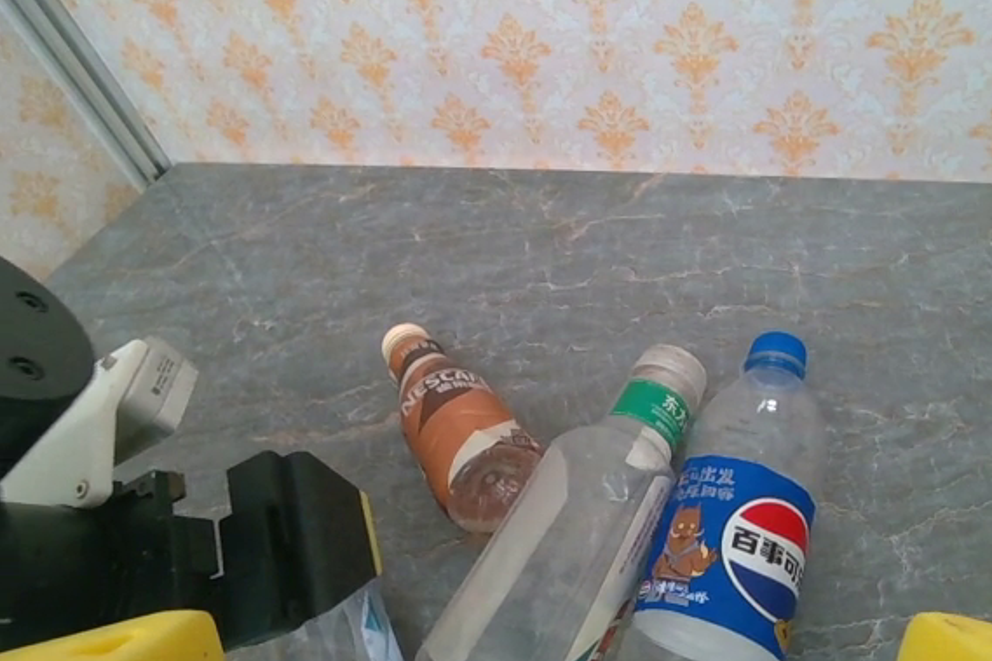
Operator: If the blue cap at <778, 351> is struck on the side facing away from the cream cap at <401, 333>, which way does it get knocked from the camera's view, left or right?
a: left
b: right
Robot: a
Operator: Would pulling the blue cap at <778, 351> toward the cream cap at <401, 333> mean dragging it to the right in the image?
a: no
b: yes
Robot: a
